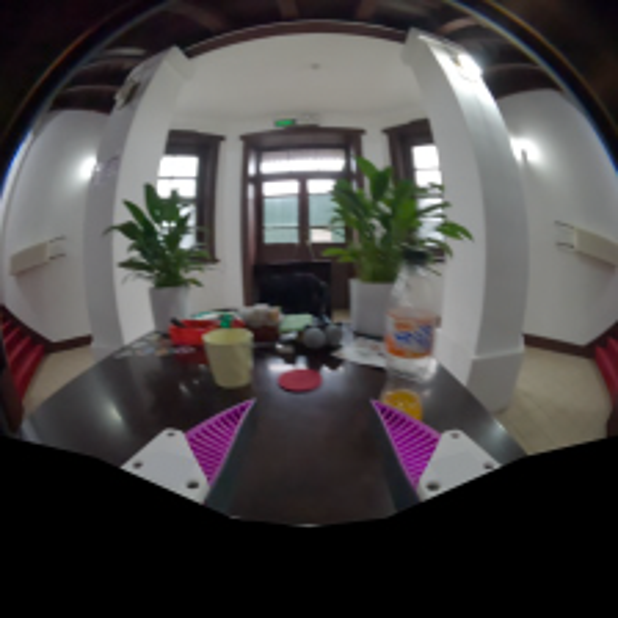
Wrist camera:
Query: Check whether the distance from the camera to the spot at pixel x=142, y=153 is below 2000 mm.
Result: Yes.
Query: Locate a pale yellow cup and estimate the distance from the camera (mm).
Result: x=230, y=357, 368 mm
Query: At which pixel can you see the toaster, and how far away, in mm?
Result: Not in view.
